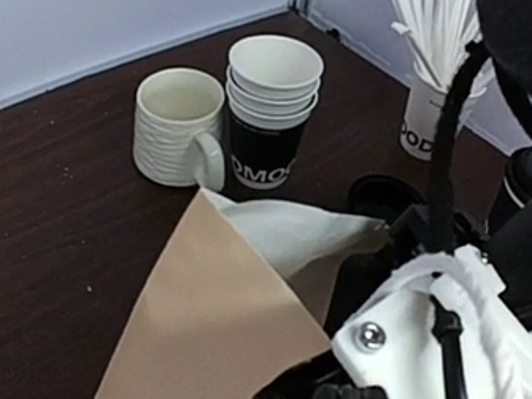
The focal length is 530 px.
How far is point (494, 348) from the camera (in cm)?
10.8
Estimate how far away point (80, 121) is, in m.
0.574
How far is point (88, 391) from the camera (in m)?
0.348
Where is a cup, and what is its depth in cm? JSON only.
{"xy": [178, 104], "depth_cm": 54.5}
